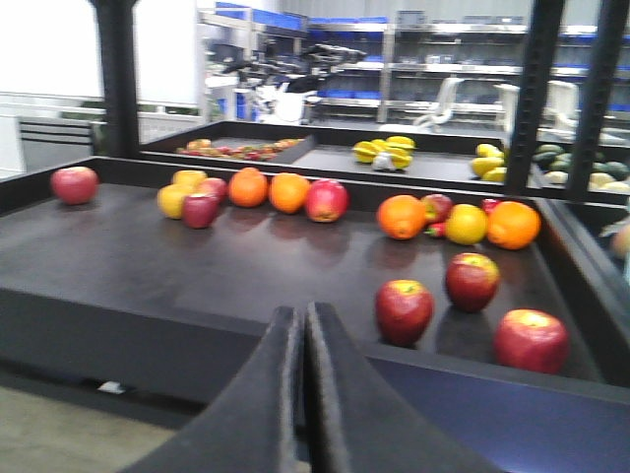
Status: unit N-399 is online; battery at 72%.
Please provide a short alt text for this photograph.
Assorted fruit is spread across dark display stands, with shelving in the background.

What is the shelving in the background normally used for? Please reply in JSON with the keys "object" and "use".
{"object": "shelving", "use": "storing or displaying items"}

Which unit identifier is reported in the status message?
The reported unit identifier is N-399.

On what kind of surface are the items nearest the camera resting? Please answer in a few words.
A dark, flat display surface.

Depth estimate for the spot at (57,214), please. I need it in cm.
about 107.9 cm

